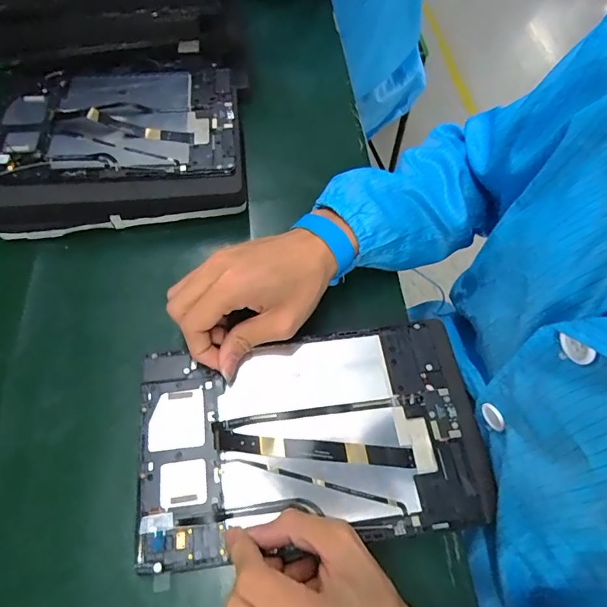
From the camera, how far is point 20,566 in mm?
318

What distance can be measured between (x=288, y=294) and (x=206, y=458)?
0.445 feet

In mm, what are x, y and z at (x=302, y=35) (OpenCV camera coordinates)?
(-2, -419, 636)

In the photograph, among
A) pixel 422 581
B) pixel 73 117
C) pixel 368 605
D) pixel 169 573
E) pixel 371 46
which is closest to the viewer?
pixel 368 605

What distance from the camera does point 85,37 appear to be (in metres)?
0.412

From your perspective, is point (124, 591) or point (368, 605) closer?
point (368, 605)

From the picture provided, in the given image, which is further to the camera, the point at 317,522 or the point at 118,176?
the point at 118,176

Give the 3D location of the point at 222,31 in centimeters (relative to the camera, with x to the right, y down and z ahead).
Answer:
(-9.2, -30.8, 45.6)

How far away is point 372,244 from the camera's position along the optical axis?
36.3 cm

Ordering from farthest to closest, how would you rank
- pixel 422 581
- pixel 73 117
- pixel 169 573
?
pixel 73 117 > pixel 422 581 > pixel 169 573

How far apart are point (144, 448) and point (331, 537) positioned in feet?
0.485

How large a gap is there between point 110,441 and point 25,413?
0.255ft

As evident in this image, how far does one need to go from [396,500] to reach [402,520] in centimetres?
1.3

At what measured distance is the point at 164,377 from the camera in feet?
1.128

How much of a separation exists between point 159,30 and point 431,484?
0.494m

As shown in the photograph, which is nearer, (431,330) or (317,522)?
(317,522)

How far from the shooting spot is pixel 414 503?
321 millimetres

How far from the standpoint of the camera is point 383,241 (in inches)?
14.42

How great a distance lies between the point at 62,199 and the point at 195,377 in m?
0.208

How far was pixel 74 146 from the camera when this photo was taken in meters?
0.398

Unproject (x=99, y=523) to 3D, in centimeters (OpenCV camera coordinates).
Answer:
(-15.6, 16.6, 33.4)

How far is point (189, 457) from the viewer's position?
32.5cm

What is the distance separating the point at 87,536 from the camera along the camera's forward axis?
330 millimetres
